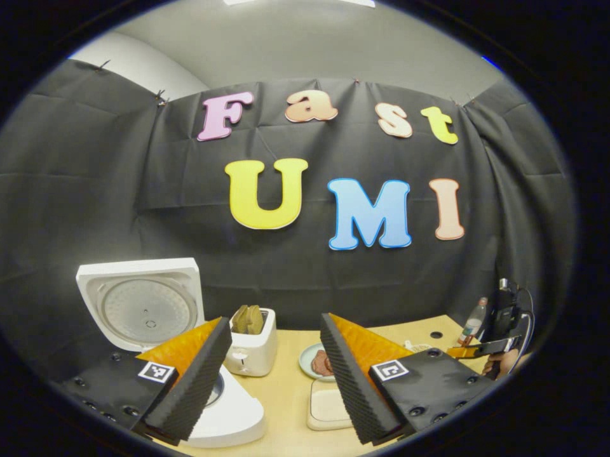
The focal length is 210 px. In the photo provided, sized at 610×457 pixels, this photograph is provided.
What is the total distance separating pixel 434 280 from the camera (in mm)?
823

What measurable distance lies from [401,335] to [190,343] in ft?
2.79

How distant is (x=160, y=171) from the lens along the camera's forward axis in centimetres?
83.5

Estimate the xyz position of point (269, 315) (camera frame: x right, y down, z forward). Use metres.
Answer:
(-0.108, 0.319, 0.594)

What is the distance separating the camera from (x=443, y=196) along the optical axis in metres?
0.81

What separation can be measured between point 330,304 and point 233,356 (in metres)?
0.52

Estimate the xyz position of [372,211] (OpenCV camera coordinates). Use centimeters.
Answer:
(29.3, -8.4, 83.7)

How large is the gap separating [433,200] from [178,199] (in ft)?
4.00

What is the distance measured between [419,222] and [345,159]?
0.46 meters

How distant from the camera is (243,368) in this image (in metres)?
0.44

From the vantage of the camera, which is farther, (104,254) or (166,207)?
(166,207)

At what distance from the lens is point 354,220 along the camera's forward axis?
84.5 centimetres

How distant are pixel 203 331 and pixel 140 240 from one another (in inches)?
41.23

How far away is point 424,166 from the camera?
0.82 metres

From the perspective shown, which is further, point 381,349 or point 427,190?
point 427,190

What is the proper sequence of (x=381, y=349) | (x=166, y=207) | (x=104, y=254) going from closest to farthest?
(x=381, y=349)
(x=104, y=254)
(x=166, y=207)

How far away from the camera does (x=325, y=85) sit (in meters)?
0.85

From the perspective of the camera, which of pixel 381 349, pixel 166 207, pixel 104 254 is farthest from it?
pixel 166 207

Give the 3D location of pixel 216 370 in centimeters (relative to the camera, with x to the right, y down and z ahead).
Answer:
(-5.0, 10.1, 8.7)

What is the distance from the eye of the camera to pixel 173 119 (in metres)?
0.85

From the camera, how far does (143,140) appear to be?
2.542ft

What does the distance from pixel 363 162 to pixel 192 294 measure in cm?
84.8
